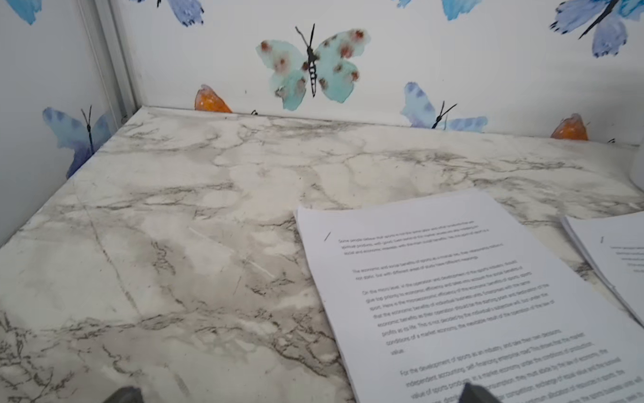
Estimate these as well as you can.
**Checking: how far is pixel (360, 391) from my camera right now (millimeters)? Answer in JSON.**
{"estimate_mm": 181}

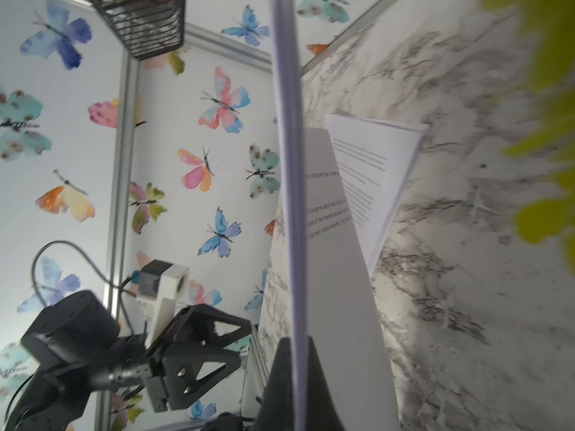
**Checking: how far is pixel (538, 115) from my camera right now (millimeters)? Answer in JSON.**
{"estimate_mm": 170}

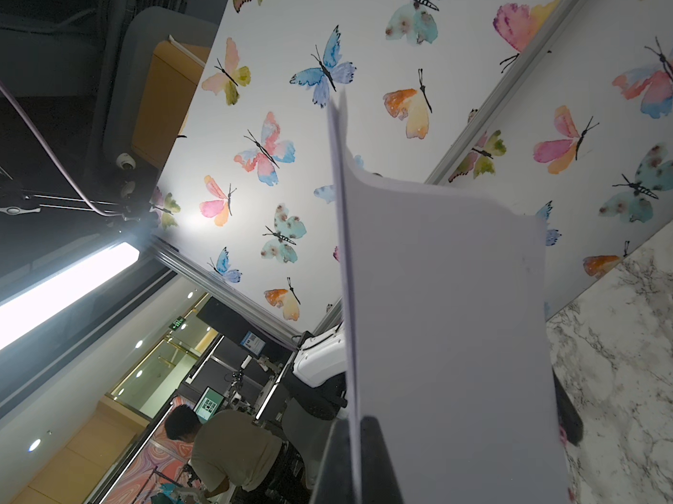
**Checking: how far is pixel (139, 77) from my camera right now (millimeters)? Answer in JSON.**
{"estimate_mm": 2089}

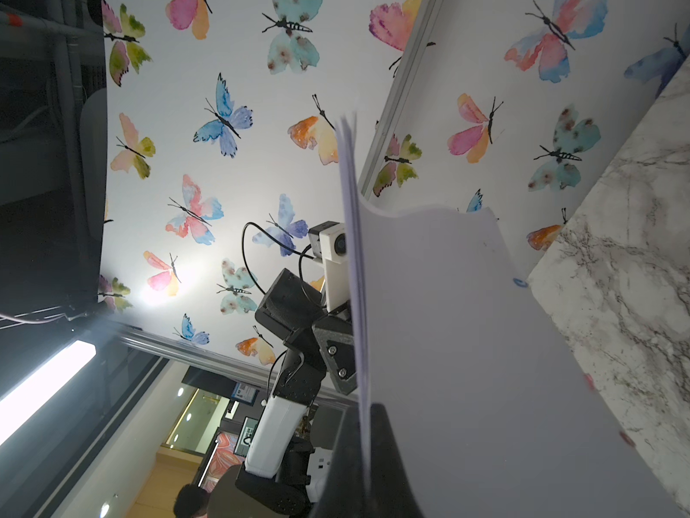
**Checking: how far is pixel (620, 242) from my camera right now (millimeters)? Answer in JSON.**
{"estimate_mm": 423}

